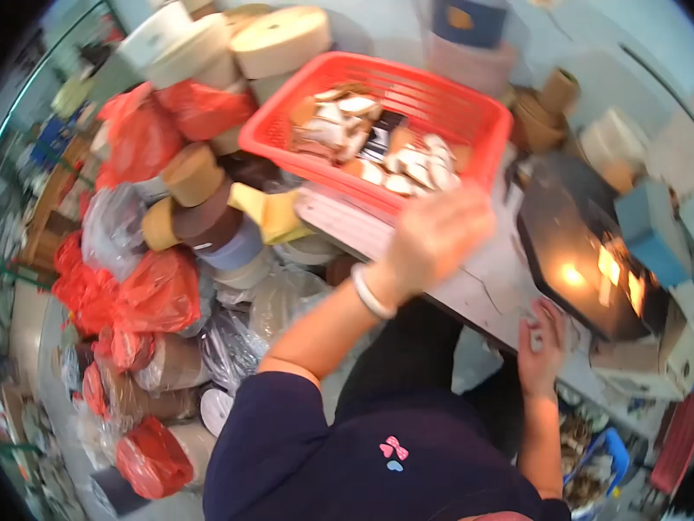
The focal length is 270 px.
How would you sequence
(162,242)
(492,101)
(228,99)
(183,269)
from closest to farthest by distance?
(492,101), (228,99), (162,242), (183,269)

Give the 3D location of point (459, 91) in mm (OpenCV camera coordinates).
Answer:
(202, -319, 395)

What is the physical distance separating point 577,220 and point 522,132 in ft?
1.056

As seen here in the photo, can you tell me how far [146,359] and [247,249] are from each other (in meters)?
0.587

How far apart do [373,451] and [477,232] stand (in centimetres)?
24.1

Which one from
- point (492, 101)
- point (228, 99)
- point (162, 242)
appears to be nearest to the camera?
point (492, 101)

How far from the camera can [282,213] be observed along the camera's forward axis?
25.11 inches

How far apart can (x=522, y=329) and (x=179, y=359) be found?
3.711 ft

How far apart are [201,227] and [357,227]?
49.0 cm

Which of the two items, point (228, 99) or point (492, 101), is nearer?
point (492, 101)

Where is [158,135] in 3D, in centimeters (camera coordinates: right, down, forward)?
(-54.5, -35.9, 56.0)

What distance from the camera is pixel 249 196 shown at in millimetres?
625

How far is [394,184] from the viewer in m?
0.454

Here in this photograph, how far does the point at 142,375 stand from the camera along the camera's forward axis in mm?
720

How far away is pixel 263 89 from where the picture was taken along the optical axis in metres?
0.604

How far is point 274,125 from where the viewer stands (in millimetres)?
448

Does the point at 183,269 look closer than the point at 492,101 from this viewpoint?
No

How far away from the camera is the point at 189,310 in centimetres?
77.4

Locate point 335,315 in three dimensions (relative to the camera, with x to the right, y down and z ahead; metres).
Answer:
(-0.015, 0.066, 0.319)

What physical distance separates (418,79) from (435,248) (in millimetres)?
378

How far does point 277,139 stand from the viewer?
464 millimetres

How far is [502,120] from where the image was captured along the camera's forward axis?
0.352 m
